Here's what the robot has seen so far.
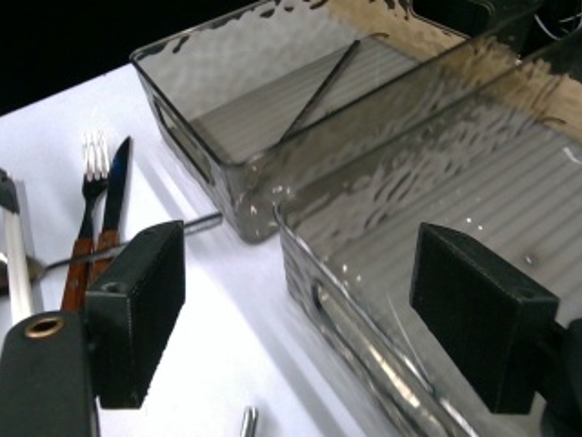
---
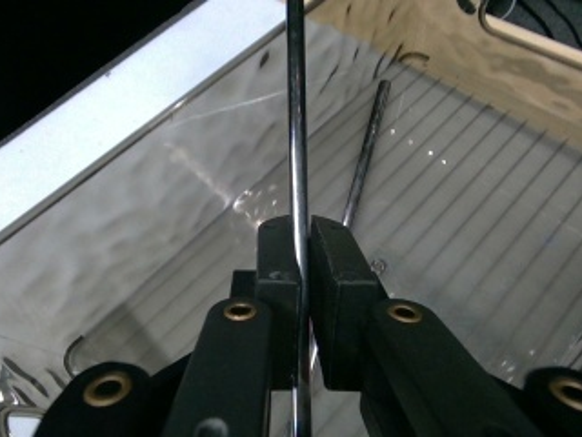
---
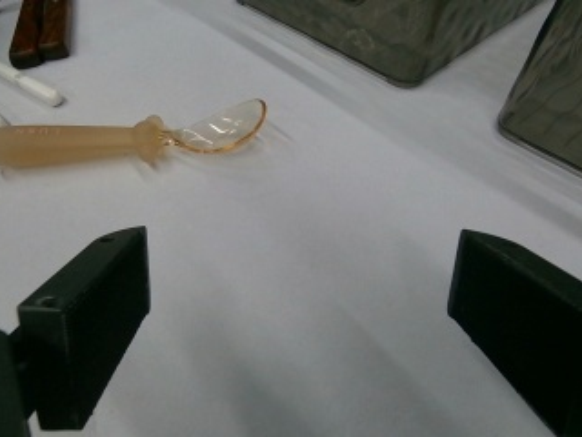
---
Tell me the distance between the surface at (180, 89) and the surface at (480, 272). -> 6.9 inches
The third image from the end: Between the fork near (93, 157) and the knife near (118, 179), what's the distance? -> 1.5 inches
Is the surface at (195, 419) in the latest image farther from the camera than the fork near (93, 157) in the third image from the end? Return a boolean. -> False
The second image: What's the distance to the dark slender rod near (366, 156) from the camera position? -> 8.2 inches
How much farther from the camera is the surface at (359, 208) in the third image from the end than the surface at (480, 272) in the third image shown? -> 5.8 inches
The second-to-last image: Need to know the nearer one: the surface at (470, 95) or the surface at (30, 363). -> The surface at (30, 363)
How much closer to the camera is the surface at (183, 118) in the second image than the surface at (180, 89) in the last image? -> 2.7 inches
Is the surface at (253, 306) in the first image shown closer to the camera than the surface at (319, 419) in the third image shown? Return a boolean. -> False
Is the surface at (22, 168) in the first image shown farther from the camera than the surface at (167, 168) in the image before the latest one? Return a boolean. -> True
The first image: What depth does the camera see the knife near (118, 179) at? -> 12.1 inches
